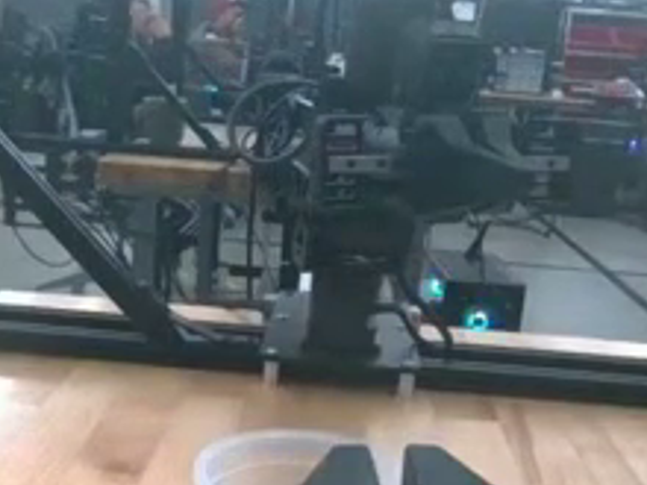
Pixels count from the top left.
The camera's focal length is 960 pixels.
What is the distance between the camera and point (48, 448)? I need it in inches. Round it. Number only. 23
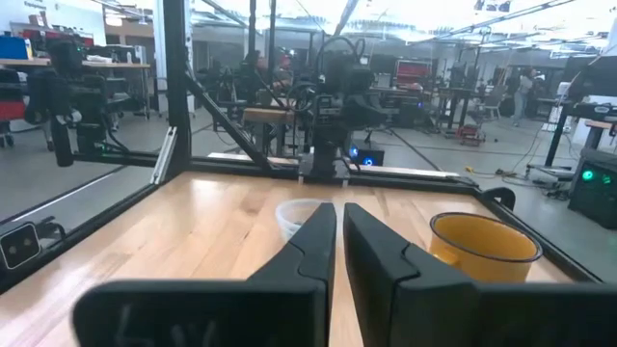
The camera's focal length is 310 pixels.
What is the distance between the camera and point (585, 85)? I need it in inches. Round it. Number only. 129
